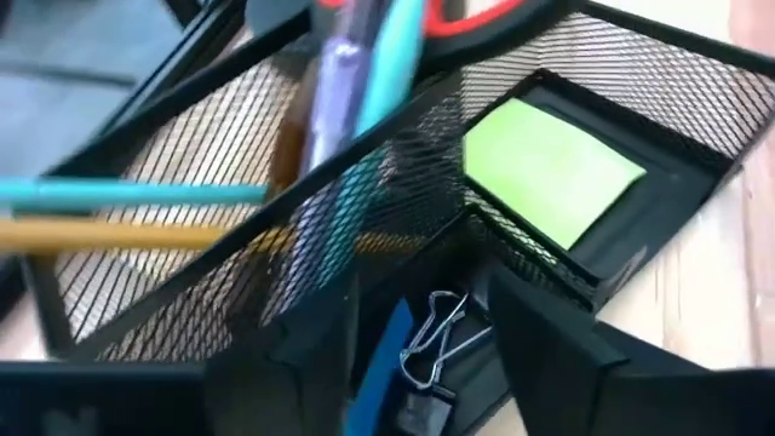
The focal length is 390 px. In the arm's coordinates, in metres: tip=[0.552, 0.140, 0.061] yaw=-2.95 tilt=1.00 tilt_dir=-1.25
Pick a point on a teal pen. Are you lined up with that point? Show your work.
Teal pen: at (44, 194)
Spot straight below the gripper: (442, 345)
Error right in the picture ~ -0.083 m
Error up in the picture ~ 0.009 m
Picture right, in the arm's axes = (cos(yaw), sin(yaw)) = (cos(-2.95), sin(-2.95)) = (-0.982, -0.190)
Picture up, in the arm's axes = (-sin(yaw), cos(yaw)) = (0.190, -0.982)
Move = error right * picture right + error up * picture up = -0.083 * (-0.982, -0.190) + 0.009 * (0.190, -0.982) = (0.083, 0.007) m
Target = tip + move = (0.552, 0.140) + (0.083, 0.007) = (0.635, 0.147) m
Distance to move = sqrt(0.083**2 + 0.007**2) = 0.083 m
Lined up (within 0.02 m)? 0.083 >= 0.02, so no
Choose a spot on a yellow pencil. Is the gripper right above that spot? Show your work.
Yellow pencil: at (46, 235)
Spot straight below the gripper: (442, 345)
Error right in the picture ~ -0.076 m
Error up in the picture ~ -0.003 m
Picture right, in the arm's axes = (cos(yaw), sin(yaw)) = (cos(-2.95), sin(-2.95)) = (-0.982, -0.190)
Picture up, in the arm's axes = (-sin(yaw), cos(yaw)) = (0.190, -0.982)
Move = error right * picture right + error up * picture up = -0.076 * (-0.982, -0.190) + (-0.003) * (0.190, -0.982) = (0.074, 0.017) m
Target = tip + move = (0.552, 0.140) + (0.074, 0.017) = (0.626, 0.157) m
Distance to move = sqrt(0.074**2 + 0.017**2) = 0.076 m
Lined up (within 0.02 m)? 0.076 >= 0.02, so no
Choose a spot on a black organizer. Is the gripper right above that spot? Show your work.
Black organizer: at (676, 103)
Spot straight below the gripper: (442, 345)
Error right in the picture ~ 0.116 m
Error up in the picture ~ 0.098 m
Picture right, in the arm's axes = (cos(yaw), sin(yaw)) = (cos(-2.95), sin(-2.95)) = (-0.982, -0.190)
Picture up, in the arm's axes = (-sin(yaw), cos(yaw)) = (0.190, -0.982)
Move = error right * picture right + error up * picture up = 0.116 * (-0.982, -0.190) + 0.098 * (0.190, -0.982) = (-0.095, -0.118) m
Target = tip + move = (0.552, 0.140) + (-0.095, -0.118) = (0.457, 0.022) m
Distance to move = sqrt((-0.095)**2 + (-0.118)**2) = 0.151 m
Lined up (within 0.02 m)? 0.151 >= 0.02, so no
